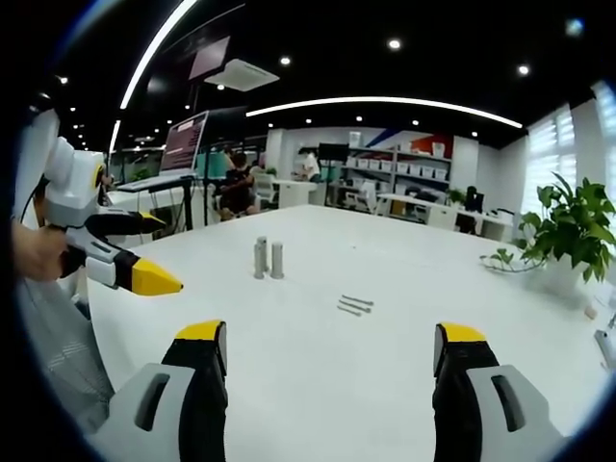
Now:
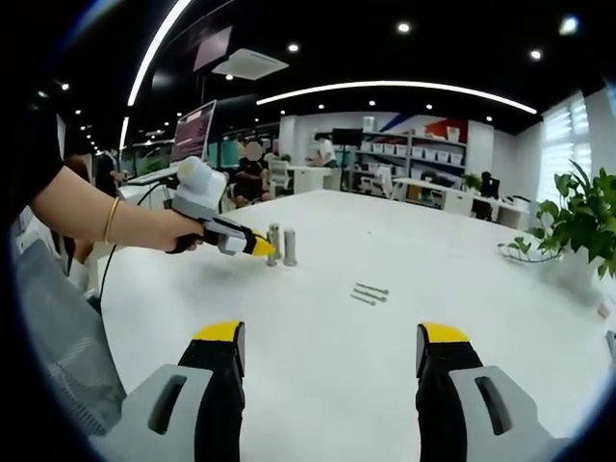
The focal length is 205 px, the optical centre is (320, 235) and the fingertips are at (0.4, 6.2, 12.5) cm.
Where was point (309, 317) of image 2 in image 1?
[296, 326]
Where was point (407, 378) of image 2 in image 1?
[397, 384]
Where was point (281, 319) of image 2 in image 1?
[268, 327]
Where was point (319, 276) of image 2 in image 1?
[305, 288]
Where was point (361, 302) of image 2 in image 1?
[347, 313]
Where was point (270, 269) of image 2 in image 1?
[258, 281]
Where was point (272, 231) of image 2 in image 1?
[260, 244]
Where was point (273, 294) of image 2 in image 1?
[260, 304]
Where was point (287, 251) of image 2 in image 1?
[274, 264]
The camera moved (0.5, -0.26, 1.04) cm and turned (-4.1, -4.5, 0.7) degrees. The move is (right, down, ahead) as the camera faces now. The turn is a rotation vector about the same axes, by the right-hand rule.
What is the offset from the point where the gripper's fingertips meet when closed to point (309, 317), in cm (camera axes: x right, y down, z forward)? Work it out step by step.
Same point in image 1: (296, 326)
Lens distortion: small
With the camera's turn undone = (296, 326) rotated by (4.1, 4.5, -0.7) degrees = (314, 309)
Disparity in y = 309 - 317 = -8 px, too small to triangulate
Depth by eye ~ 24.1 cm
Right of the camera ~ -1.4 cm
Down from the camera ~ 10.2 cm
Offset = (right, down, depth) - fingertips = (-1.4, 10.2, 24.1) - (0.4, 6.2, 12.5) = (-1.8, 4.0, 11.6) cm
Is that point where the fingertips would close? no
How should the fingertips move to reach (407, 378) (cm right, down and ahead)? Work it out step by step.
Same point in image 1: (397, 384)
Lens distortion: noticeable, but triangulation still works here
With the camera's turn undone = (397, 384) rotated by (4.1, 4.5, -0.7) degrees = (413, 366)
Disparity in y = 366 - 378 = -12 px
Pixels from centre = 366 - 235 = 131 px
Depth = (focal length * move down - pixels from centre * move ahead) / disparity = (205 * (-0.26) - 131 * 1.04) / (-12) = (-53.3 - 136.24) / (-12) = -189.54 / (-12) = 15.8 cm
Right of the camera ~ 8.9 cm
Down from the camera ~ 14.8 cm
Offset = (right, down, depth) - fingertips = (8.9, 14.8, 15.8) - (0.4, 6.2, 12.5) = (8.5, 8.6, 3.3) cm
Is that point where the fingertips would close? no
